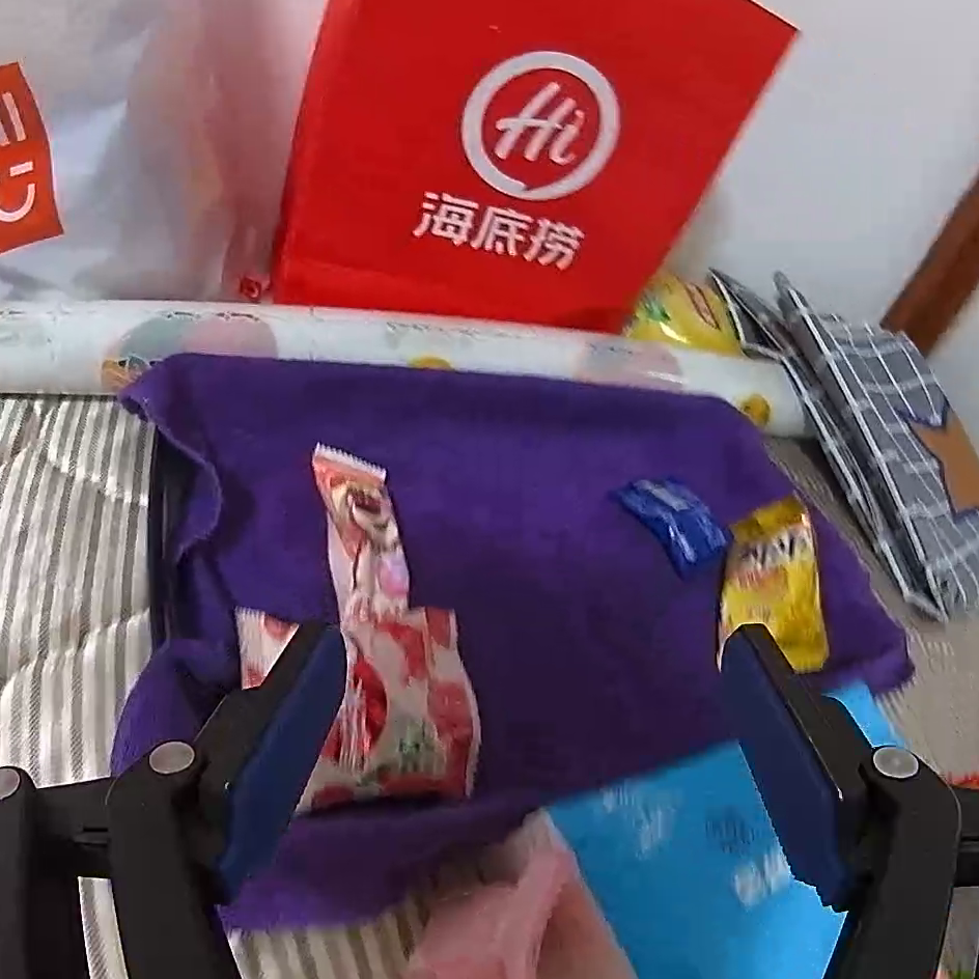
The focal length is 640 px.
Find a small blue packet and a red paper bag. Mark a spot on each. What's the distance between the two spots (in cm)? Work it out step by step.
Small blue packet: at (674, 523), depth ≈ 32.0 cm
Red paper bag: at (513, 113), depth ≈ 29.3 cm
Difference in the image plane ≈ 22.6 cm
Depth difference = 32.0 - 29.3 = 2.7 cm
Straight-line distance = √(difference in the image plane² + depth difference²) = √(22.6² + 2.7²) = 22.8 cm
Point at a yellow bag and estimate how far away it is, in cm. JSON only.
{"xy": [773, 585], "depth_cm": 28.6}
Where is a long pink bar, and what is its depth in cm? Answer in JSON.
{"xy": [363, 528], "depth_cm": 23.0}
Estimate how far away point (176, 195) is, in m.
0.249
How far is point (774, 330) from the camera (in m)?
0.503
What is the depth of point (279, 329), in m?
0.274
